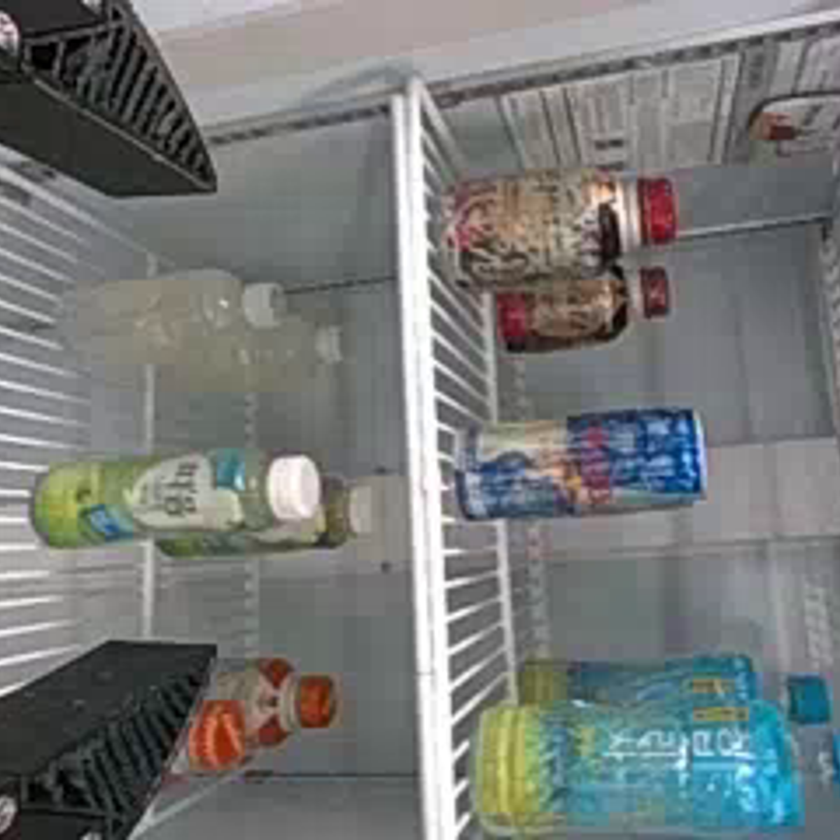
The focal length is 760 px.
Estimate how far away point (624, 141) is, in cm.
51.4
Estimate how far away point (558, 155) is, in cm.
52.9
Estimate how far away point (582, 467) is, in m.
0.397
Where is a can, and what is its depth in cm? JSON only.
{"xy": [582, 463], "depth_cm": 39.7}
